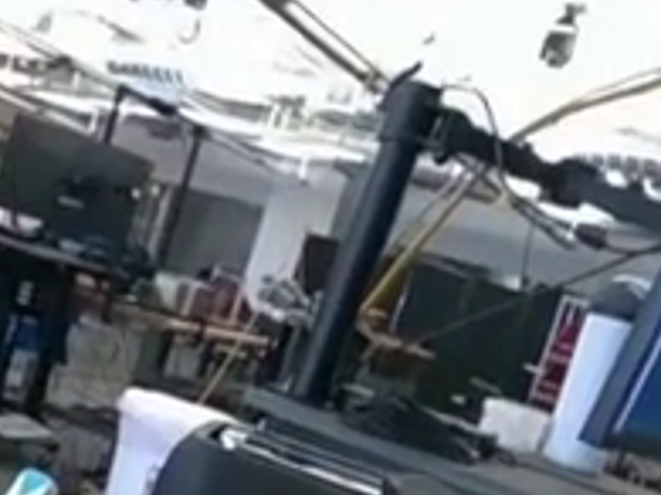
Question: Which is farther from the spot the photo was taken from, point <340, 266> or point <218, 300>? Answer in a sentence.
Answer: Of the pair point <340, 266> and point <218, 300>, the one farther out is point <218, 300>.

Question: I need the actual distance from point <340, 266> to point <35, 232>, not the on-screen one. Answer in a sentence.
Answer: Measured in 3D, the distance from point <340, 266> to point <35, 232> is 3.40 meters.

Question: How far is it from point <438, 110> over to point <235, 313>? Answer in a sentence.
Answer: The distance from point <438, 110> to point <235, 313> is 3.78 meters.

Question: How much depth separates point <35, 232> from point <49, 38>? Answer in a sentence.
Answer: The extra depth of point <49, 38> over point <35, 232> is 0.88 meters.

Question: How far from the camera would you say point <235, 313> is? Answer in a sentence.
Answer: The picture puts point <235, 313> at a depth of 5.00 meters.

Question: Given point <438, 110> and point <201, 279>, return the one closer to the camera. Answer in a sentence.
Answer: Of point <438, 110> and point <201, 279>, the camera is closer to point <438, 110>.

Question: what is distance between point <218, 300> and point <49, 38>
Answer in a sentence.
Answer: The actual distance between point <218, 300> and point <49, 38> is close to 1.58 meters.

